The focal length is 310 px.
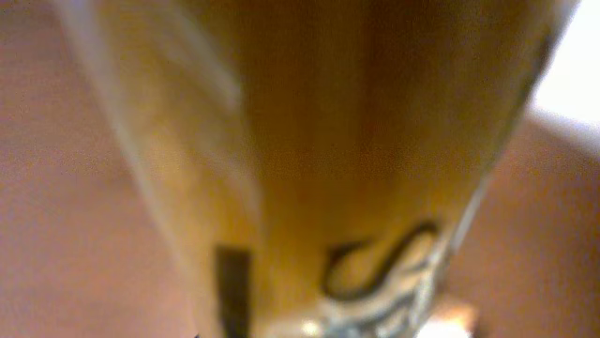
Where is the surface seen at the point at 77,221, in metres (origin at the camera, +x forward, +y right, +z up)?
(0.244, -0.178, -0.043)

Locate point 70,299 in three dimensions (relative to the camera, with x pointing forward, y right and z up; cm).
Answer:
(23.8, -17.9, -10.4)

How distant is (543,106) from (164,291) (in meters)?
0.56

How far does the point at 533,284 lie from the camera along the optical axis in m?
0.42

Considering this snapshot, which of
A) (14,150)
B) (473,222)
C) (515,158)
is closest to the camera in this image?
(14,150)

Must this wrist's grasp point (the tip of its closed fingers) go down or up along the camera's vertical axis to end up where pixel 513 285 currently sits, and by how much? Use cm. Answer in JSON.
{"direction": "down", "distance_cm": 12.6}

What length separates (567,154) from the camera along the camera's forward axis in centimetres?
48.3

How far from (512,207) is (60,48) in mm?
554

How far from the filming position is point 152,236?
0.26 m

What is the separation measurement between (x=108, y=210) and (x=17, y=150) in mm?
80

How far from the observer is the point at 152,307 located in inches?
10.11

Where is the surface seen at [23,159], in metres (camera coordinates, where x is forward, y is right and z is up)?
(0.236, -0.215, 0.007)

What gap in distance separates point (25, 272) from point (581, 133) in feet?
2.40

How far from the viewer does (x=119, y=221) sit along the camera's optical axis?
25.5 cm

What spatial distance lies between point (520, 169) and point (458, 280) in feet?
0.64

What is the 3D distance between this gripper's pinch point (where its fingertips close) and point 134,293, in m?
0.22

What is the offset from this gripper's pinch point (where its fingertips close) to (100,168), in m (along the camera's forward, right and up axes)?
(0.159, -0.165, 0.034)

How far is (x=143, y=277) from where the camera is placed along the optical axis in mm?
257

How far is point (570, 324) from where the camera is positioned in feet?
1.46

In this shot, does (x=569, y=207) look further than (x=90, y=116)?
Yes

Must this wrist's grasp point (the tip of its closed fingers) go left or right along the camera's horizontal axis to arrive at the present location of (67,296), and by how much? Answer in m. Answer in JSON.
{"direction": "left", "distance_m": 0.181}

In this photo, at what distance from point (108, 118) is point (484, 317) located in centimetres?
48.2

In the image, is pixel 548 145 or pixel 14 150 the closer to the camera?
pixel 14 150

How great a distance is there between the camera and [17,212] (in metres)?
0.23

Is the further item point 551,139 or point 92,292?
point 551,139

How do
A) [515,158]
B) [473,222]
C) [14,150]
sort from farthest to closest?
[515,158], [473,222], [14,150]

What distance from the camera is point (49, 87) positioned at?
0.25 m
